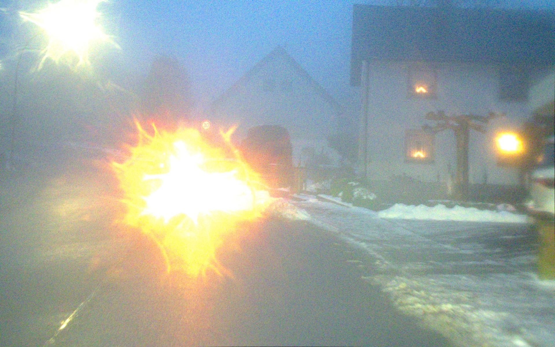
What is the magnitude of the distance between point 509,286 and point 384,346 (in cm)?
422

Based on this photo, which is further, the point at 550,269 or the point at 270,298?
the point at 550,269

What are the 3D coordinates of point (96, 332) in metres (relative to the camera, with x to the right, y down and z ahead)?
(-1.56, 1.40, 8.60)

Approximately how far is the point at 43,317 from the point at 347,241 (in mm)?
8993

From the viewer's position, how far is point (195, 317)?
945 centimetres

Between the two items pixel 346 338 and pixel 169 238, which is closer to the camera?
pixel 346 338

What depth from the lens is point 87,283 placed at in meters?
11.7

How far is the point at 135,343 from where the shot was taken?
819 cm

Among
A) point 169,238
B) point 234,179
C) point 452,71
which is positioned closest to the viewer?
point 169,238

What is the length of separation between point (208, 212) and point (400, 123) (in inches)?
877

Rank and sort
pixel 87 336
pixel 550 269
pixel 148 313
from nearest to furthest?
pixel 87 336 < pixel 148 313 < pixel 550 269

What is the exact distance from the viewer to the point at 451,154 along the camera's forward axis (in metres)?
41.8

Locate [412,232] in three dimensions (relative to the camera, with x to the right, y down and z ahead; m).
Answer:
(2.66, 1.20, 19.32)

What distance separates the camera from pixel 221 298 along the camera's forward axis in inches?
420

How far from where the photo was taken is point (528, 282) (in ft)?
39.9

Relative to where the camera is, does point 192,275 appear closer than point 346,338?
No

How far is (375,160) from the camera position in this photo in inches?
1655

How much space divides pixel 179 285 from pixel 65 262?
9.56 feet

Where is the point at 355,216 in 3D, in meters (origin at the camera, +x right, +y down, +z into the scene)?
(1.89, 1.08, 23.28)

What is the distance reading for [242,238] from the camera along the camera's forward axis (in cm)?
1776

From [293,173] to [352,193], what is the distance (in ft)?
40.7

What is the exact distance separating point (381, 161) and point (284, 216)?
768 inches

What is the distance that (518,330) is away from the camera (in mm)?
8640
